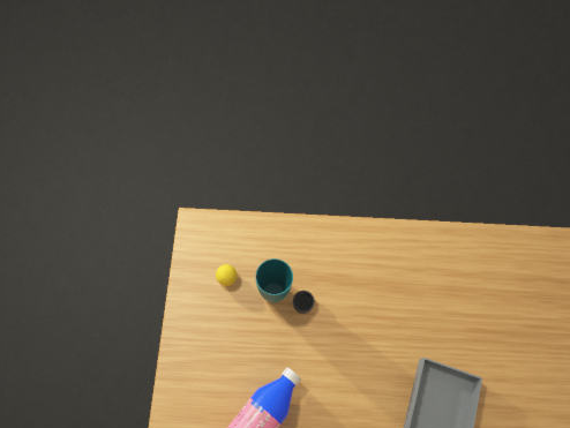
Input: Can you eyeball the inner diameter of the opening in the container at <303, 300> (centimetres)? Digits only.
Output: 3.2
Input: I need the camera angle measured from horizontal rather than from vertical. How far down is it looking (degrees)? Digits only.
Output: 65
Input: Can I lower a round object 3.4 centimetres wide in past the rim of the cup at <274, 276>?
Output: Yes.
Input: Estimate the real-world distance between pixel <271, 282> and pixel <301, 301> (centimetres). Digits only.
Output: 6.2
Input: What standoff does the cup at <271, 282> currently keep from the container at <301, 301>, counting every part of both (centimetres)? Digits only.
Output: 1.3
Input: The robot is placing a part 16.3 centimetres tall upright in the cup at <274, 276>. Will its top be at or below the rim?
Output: No.
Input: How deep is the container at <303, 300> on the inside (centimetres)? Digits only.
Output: 1.6
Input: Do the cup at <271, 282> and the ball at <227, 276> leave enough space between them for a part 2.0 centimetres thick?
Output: Yes.
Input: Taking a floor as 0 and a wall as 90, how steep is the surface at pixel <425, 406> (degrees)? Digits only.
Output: 0
